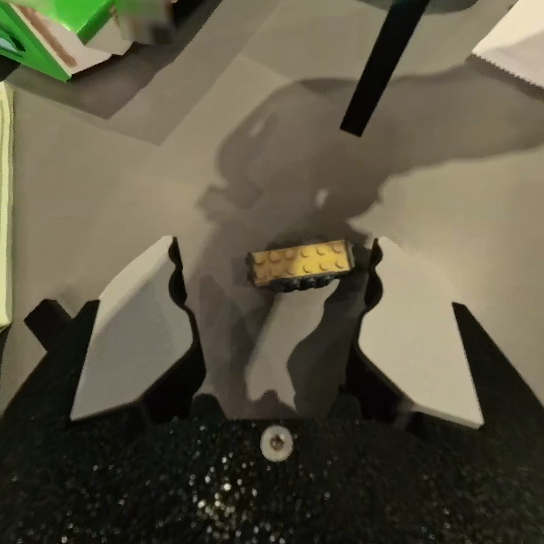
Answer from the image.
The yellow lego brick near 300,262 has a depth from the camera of 14cm.
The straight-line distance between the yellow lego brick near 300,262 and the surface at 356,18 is 20cm.
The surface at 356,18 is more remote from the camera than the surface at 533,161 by 4cm.
